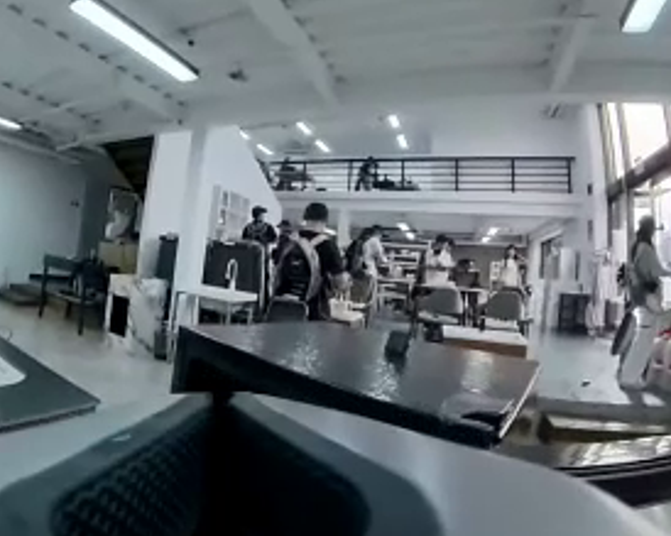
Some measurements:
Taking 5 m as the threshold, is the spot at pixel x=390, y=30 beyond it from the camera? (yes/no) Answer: no
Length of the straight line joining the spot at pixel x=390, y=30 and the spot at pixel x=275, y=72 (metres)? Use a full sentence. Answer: The spot at pixel x=390, y=30 and the spot at pixel x=275, y=72 are 1.18 m apart.
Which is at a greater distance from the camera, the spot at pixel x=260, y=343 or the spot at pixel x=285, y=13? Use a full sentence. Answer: Of the spot at pixel x=260, y=343 and the spot at pixel x=285, y=13, the more remote from the camera is the spot at pixel x=285, y=13.
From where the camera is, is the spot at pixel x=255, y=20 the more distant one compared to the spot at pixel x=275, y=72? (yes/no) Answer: no
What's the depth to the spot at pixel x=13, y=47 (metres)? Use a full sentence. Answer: The camera is separated from the spot at pixel x=13, y=47 by 2.20 m.
